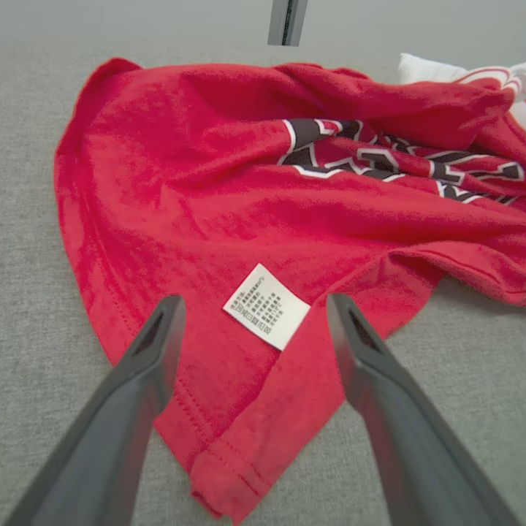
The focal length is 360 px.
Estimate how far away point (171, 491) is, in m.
0.127
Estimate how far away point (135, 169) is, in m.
0.189
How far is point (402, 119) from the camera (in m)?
0.205
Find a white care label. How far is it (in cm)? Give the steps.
Location: (267, 307)
Endpoints: (240, 285), (296, 330)
Apparent span = √((296 - 240)² + (330 - 285)²) = 72 px
Physical span ≈ 3.1 cm
Distance = focal length × physical span / apparent span = 360 × 3.1 / 72 = 15.5 cm
